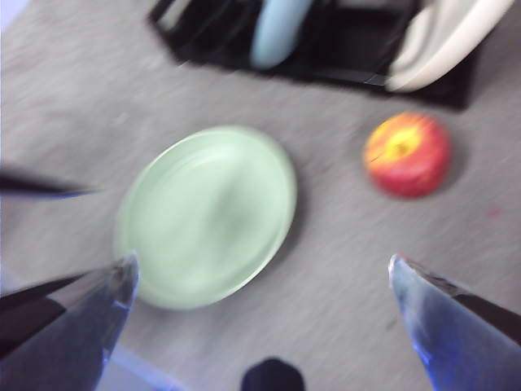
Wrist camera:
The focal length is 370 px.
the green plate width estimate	20 centimetres
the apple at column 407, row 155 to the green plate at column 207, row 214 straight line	22 centimetres
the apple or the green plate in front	The apple
